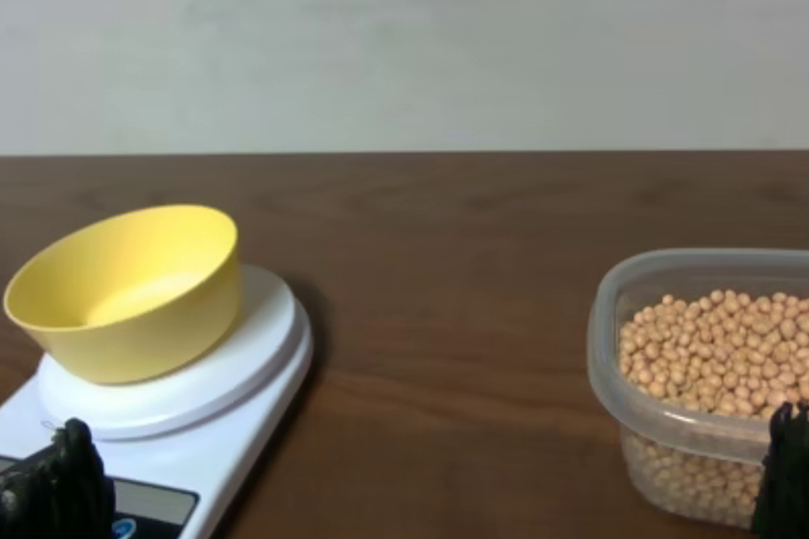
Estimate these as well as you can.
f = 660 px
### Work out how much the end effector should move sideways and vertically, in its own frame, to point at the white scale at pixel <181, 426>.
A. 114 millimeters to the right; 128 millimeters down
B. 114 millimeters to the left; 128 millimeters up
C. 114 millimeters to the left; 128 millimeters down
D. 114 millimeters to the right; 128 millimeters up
C. 114 millimeters to the left; 128 millimeters down

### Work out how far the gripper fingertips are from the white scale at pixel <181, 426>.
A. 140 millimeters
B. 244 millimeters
B. 244 millimeters

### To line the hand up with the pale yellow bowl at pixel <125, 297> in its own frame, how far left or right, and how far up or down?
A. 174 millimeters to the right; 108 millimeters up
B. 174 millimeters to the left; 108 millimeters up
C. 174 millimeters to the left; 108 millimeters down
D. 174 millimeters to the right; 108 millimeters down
C. 174 millimeters to the left; 108 millimeters down

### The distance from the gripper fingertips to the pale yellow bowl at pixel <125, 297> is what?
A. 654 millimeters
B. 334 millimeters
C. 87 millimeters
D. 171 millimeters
B. 334 millimeters

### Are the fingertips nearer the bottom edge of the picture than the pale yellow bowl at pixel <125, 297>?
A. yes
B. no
A. yes

